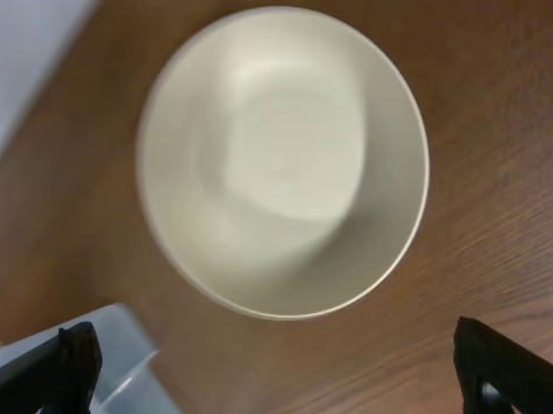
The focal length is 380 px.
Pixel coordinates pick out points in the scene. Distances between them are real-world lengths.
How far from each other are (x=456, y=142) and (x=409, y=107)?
57mm

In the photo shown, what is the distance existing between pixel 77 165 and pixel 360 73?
285 millimetres

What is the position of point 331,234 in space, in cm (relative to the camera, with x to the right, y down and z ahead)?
(4.1, 2.0, 28.2)

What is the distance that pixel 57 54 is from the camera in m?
0.353

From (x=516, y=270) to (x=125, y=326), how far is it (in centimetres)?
34.2

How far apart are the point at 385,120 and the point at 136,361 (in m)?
0.328

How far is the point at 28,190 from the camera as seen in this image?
1.303 ft

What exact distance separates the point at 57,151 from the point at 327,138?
280 mm

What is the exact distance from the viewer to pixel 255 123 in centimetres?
28.9

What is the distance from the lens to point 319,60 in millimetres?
253

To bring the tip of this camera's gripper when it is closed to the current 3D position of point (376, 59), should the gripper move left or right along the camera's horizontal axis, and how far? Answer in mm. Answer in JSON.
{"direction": "right", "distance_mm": 57}

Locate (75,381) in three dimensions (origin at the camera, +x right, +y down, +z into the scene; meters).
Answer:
(-0.046, 0.040, 0.084)

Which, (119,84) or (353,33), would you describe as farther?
(119,84)

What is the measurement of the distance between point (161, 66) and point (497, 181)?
270 mm

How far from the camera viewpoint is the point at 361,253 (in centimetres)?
26.9

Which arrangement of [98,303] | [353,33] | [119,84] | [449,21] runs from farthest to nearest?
[98,303] > [119,84] > [449,21] > [353,33]

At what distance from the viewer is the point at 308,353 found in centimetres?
30.6

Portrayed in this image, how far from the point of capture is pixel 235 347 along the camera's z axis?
0.330 metres

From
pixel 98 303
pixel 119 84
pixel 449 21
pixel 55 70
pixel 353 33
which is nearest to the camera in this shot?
pixel 353 33

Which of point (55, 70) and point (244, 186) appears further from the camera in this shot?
point (55, 70)

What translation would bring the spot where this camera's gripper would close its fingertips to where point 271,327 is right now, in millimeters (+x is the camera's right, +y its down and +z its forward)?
(-2, 67, 219)

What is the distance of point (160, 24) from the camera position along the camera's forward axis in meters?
0.308

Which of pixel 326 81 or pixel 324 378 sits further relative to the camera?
pixel 324 378

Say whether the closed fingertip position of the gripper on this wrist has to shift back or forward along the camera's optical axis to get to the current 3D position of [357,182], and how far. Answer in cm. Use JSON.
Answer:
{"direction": "forward", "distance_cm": 17.4}

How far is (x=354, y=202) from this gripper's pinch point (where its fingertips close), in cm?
19.1

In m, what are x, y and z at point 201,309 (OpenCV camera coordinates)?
(-0.069, 0.094, 0.338)

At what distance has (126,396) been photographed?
1.272 feet
